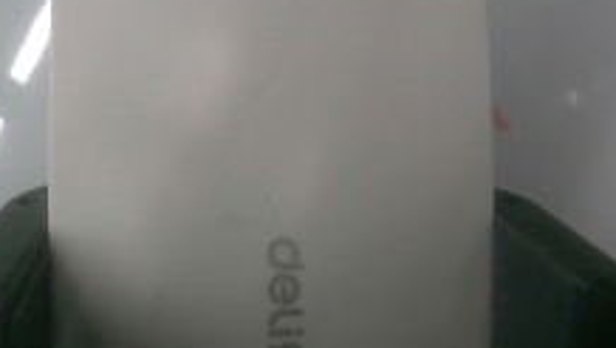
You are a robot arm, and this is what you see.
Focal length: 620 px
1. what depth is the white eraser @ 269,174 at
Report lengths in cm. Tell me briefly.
It's 8.0 centimetres away.
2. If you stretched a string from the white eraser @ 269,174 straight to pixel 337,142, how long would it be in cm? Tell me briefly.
That's roughly 1.0 centimetres.
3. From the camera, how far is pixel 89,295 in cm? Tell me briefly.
It's about 7.6 centimetres away.
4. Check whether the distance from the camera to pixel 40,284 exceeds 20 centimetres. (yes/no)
No.
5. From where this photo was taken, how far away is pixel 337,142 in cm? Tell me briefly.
Approximately 8.1 centimetres.
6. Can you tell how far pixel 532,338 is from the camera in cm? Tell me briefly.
7.9 centimetres.
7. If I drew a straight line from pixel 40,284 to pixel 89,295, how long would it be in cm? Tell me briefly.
Looks like 0.6 centimetres.
